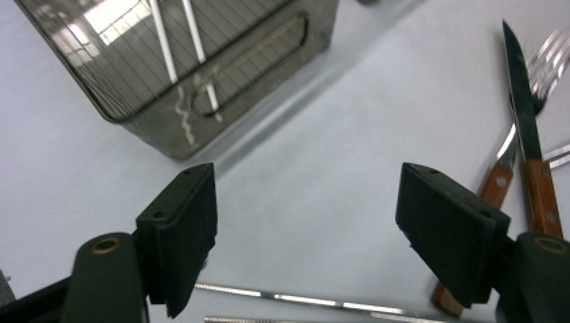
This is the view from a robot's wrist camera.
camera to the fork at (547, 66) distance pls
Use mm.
It's 214 mm away.
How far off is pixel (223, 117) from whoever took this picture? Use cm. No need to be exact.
Around 19 cm.
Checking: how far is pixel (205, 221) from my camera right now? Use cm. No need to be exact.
Approximately 9 cm.
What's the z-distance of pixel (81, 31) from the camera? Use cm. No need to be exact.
Estimated at 24 cm.
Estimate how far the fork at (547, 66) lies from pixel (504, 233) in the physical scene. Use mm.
Best guess: 224 mm.
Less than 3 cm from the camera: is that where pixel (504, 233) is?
No
